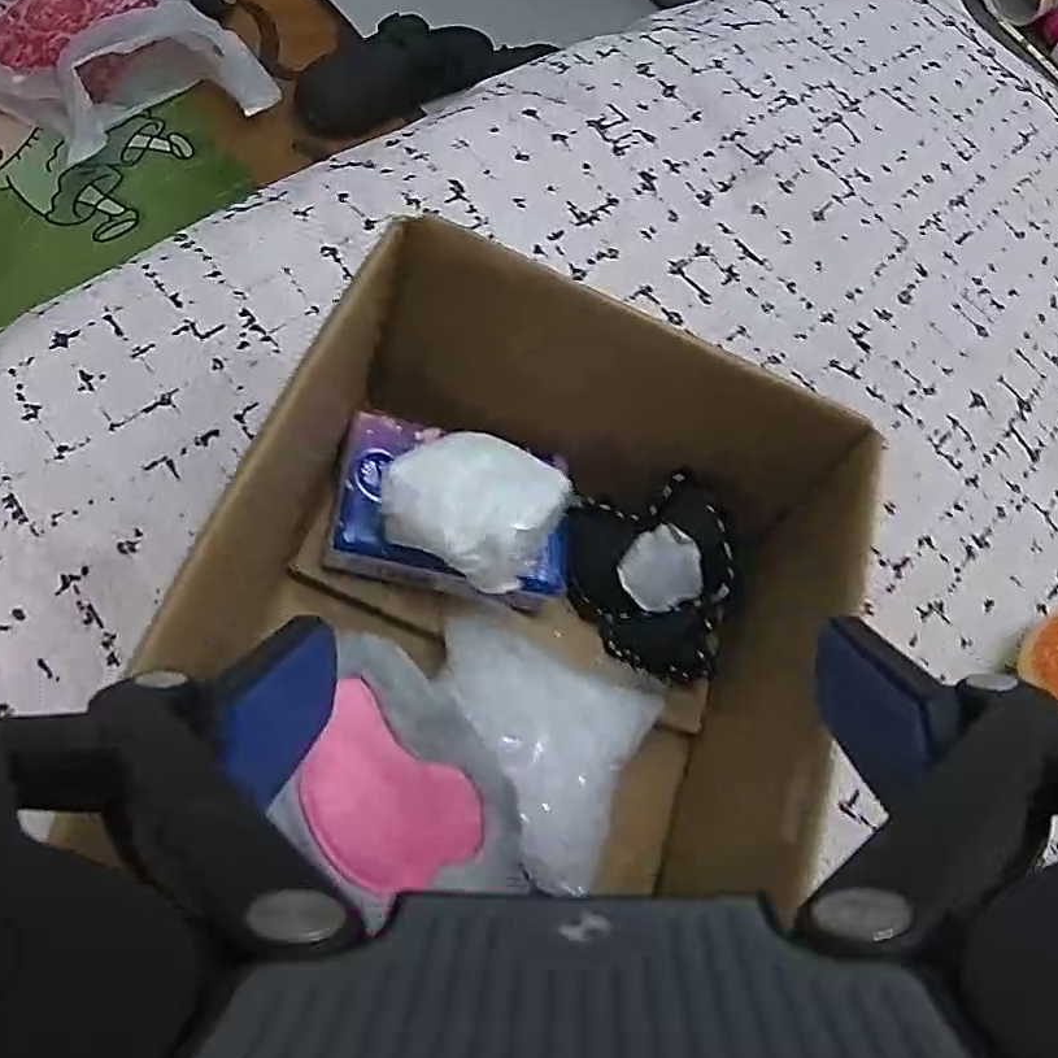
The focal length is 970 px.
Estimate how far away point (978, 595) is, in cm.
36.2
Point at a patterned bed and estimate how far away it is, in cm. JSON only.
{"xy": [849, 212], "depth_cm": 46.8}
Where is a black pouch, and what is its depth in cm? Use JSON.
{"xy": [654, 575], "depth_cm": 30.0}
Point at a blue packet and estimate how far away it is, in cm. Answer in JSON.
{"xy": [362, 491], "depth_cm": 28.7}
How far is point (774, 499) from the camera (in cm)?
30.4
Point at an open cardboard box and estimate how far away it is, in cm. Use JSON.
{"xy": [830, 445], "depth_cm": 28.1}
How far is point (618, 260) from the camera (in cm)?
41.3
